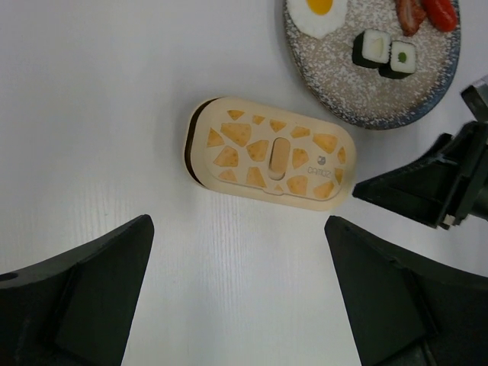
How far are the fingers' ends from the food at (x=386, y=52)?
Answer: About 351 mm.
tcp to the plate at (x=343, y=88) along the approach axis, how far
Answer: About 271 mm.
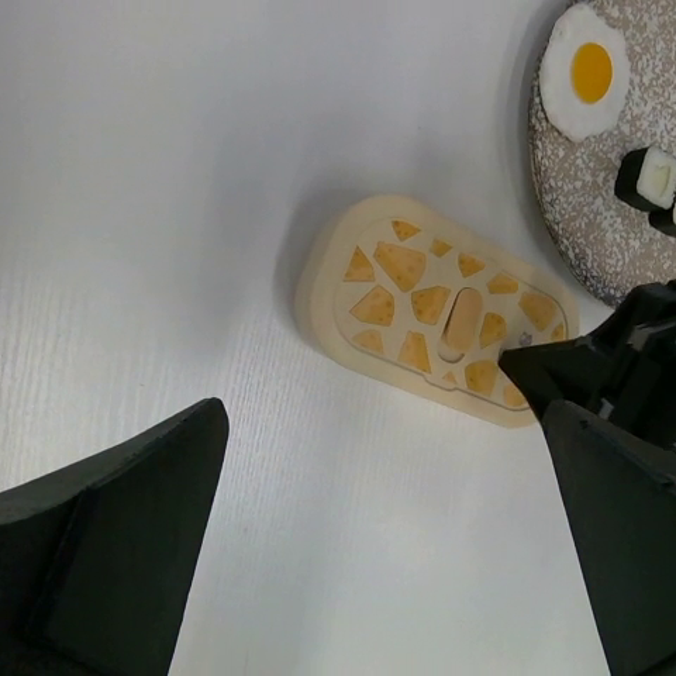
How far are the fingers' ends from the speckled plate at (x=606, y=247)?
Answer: About 337 mm.
